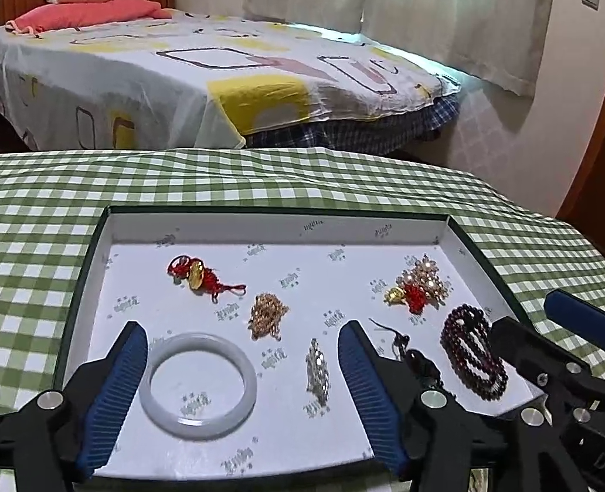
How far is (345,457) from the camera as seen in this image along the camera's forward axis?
179 mm

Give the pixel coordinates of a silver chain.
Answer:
(318,370)

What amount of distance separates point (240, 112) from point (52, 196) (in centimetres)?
30.1

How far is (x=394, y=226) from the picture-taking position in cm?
34.3

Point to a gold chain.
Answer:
(268,317)

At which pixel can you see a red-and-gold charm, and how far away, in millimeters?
[197,273], 251 millimeters

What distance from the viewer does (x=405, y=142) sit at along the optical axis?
48.81 inches

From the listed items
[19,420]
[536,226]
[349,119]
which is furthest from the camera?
[349,119]

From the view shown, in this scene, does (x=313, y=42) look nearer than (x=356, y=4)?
Yes

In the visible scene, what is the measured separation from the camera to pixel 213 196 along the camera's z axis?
356mm

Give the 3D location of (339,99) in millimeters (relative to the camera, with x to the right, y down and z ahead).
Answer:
(87, -308, 725)

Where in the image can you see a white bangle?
[203, 387]

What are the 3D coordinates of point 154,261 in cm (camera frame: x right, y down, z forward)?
(-11.6, 1.2, 26.8)

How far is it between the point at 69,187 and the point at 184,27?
1253 millimetres

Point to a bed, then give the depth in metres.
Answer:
(185, 82), 0.479 metres

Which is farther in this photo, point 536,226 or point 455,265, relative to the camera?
point 536,226

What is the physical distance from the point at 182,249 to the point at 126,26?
5.101 ft

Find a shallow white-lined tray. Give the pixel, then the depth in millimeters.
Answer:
(103, 270), 241 millimeters

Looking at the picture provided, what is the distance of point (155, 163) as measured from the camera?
1.305ft

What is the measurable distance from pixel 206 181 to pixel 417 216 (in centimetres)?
22.4

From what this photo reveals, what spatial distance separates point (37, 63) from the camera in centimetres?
77.0

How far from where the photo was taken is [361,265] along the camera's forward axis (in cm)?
31.7

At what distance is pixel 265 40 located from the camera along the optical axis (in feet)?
3.52
